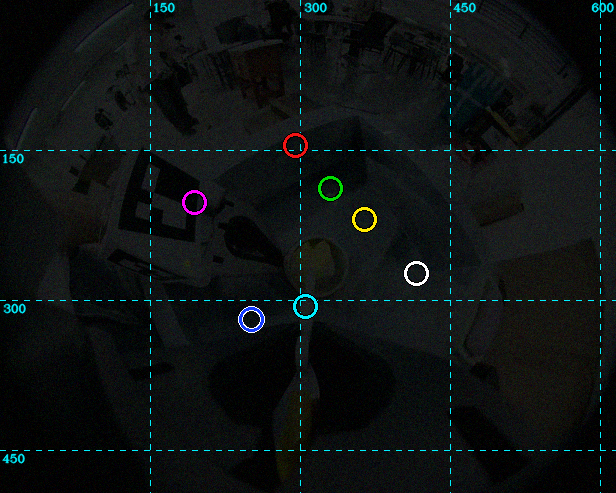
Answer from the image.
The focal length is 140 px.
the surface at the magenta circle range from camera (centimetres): 9
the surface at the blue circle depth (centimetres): 25
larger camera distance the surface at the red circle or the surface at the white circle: surface at the white circle
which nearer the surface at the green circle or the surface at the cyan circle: surface at the cyan circle
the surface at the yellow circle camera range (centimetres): 29
